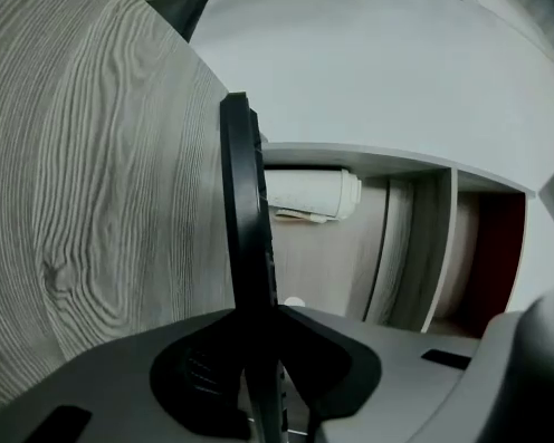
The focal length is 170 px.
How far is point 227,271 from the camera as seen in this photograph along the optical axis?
25.3 cm

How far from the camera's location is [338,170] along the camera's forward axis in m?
0.285

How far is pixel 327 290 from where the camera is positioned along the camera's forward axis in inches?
14.02

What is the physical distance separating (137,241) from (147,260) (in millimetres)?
19

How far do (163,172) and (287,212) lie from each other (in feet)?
0.791

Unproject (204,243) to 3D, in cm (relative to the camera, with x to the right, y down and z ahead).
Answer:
(-8.6, 2.7, 18.8)

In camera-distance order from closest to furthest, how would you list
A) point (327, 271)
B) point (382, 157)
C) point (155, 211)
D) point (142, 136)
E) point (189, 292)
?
point (142, 136) → point (155, 211) → point (189, 292) → point (382, 157) → point (327, 271)

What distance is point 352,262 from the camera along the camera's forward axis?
346mm

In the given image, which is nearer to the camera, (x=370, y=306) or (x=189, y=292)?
(x=189, y=292)

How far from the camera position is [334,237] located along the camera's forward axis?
13.98 inches

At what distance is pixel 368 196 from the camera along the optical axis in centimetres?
33.9

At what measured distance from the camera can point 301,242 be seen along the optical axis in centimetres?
37.0

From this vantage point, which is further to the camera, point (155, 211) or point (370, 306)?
point (370, 306)

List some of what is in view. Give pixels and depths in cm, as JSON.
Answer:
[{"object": "keyboard", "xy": [245, 206], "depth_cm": 8.7}]

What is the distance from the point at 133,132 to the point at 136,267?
0.335 ft

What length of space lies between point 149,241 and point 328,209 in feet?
0.859

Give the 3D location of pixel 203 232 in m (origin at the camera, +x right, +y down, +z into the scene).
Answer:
(-0.085, 0.013, 0.185)

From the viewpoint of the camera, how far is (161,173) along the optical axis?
0.119 meters
